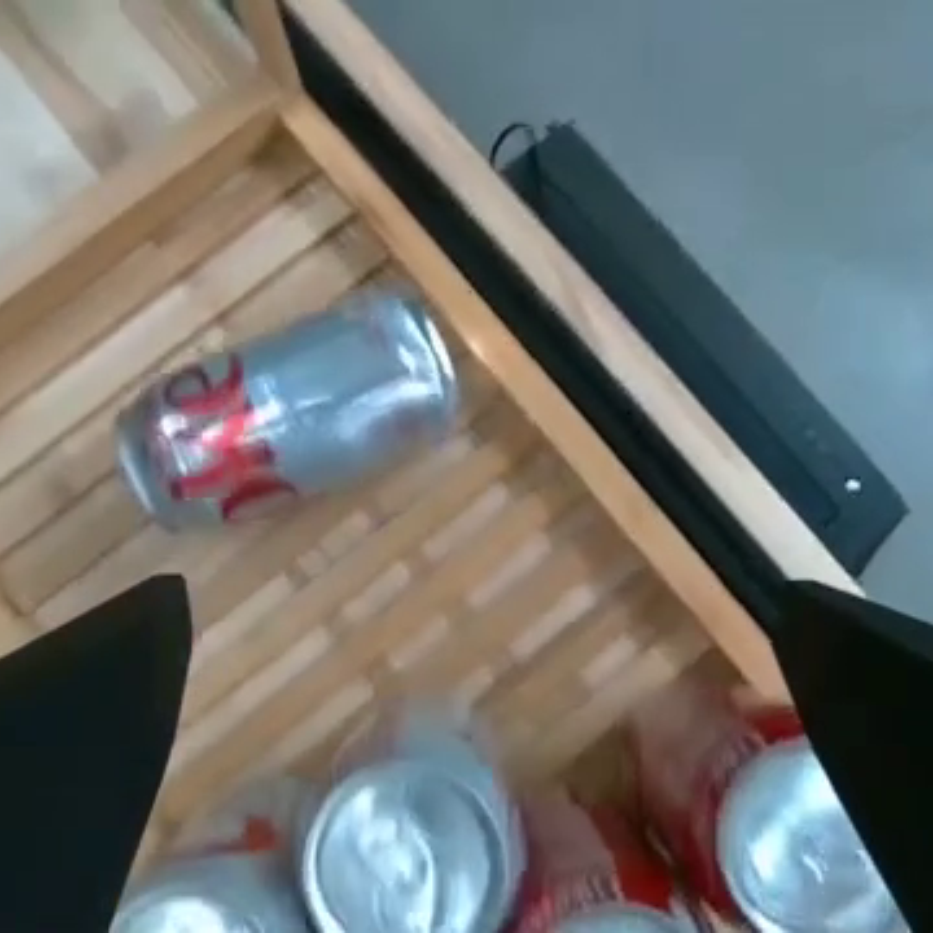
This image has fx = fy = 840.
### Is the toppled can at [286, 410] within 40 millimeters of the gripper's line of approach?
Nope.

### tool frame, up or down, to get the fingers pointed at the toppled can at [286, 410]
Down.

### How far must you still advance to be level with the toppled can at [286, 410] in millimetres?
197 millimeters.

